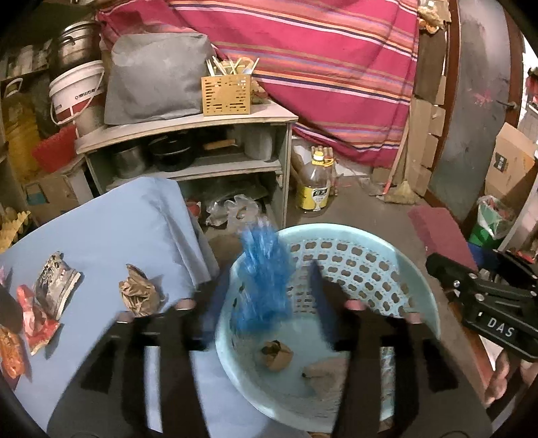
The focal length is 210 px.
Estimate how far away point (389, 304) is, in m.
0.25
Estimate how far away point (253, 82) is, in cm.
65.4
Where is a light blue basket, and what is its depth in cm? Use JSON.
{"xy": [370, 270], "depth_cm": 27.1}
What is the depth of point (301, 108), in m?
0.92
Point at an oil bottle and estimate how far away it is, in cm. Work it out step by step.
Location: (314, 181)
Edges: (311, 210), (318, 151)
Apparent size = sqrt((318 - 311)**2 + (210 - 151)**2) = 59 px
Physical size ~ 29.6 cm
Depth = focal length * physical size / apparent size = 210 * 29.6 / 59 = 105.4 cm
